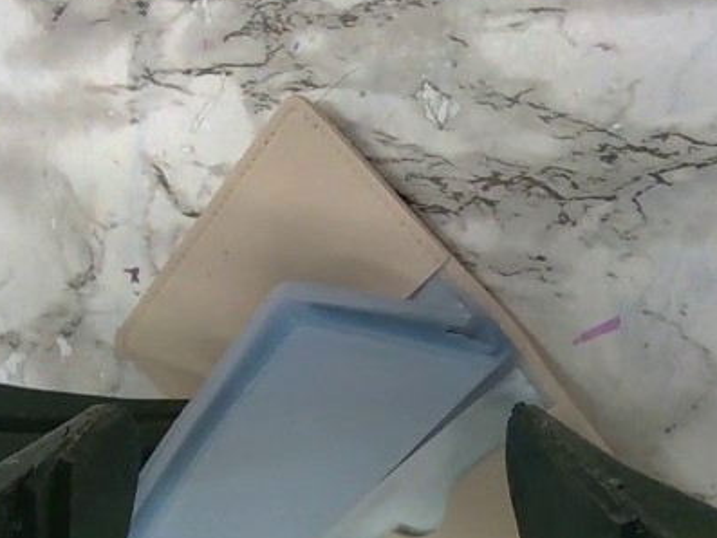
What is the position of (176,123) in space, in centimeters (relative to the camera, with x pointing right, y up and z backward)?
(-5.3, 4.2, -23.1)

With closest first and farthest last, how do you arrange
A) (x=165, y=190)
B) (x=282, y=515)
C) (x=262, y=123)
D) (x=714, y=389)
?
1. (x=714, y=389)
2. (x=282, y=515)
3. (x=262, y=123)
4. (x=165, y=190)

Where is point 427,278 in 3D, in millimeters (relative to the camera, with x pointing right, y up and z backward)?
(17, -3, -199)

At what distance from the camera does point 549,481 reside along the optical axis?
0.375ft

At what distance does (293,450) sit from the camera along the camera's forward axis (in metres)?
0.177

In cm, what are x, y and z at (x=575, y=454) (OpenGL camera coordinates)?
(3.1, -2.7, -11.1)

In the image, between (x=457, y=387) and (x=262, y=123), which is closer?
(x=457, y=387)

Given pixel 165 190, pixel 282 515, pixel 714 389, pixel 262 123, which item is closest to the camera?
pixel 714 389

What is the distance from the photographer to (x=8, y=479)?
101 millimetres

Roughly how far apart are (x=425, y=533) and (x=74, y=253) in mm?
146

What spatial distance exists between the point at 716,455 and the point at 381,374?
7.7cm

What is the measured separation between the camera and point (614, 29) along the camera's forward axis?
0.556 feet

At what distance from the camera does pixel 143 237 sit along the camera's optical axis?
0.802 ft

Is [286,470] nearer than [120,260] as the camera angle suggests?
Yes

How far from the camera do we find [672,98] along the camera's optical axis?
0.166 metres

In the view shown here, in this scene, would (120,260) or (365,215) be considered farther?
(120,260)

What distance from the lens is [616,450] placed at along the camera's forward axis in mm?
182

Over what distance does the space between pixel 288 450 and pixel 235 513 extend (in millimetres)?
26

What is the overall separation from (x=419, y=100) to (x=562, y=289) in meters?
0.057

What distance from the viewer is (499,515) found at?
7.81 inches

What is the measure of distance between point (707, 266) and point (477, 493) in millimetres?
80

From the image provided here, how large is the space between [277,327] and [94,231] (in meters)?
0.129

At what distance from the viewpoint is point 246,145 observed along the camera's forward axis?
0.722ft
